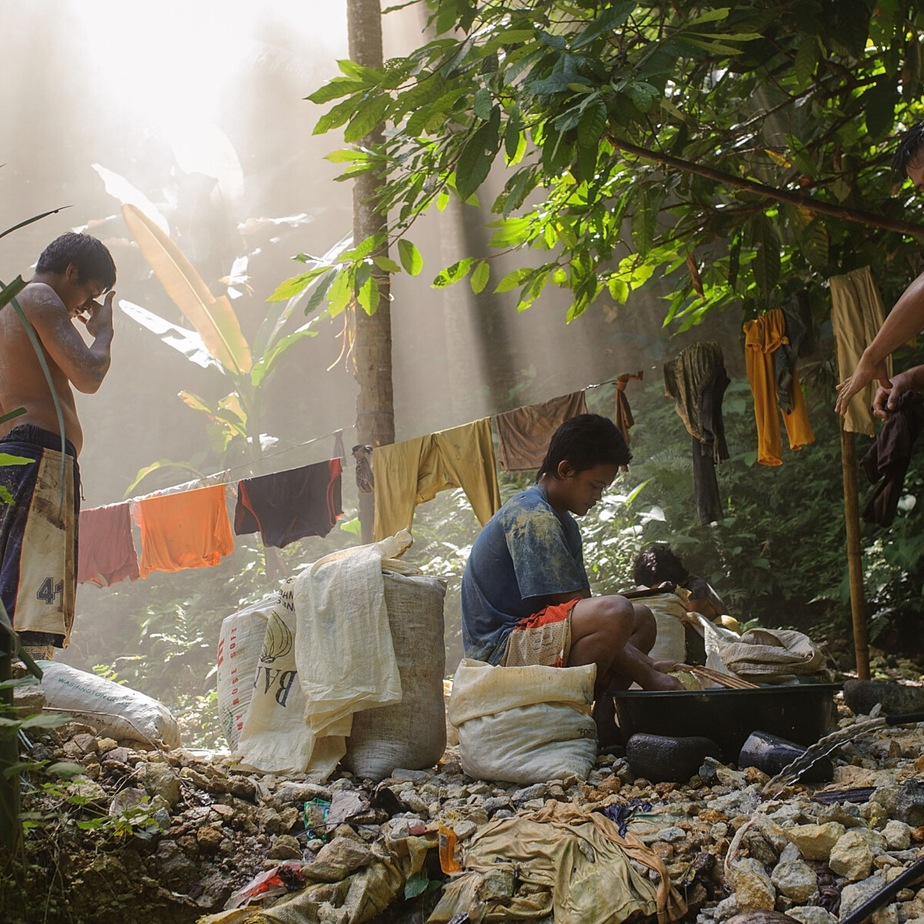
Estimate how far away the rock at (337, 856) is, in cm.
228.3
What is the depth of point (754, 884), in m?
2.113
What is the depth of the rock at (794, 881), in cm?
210.7
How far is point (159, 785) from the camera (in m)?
2.523
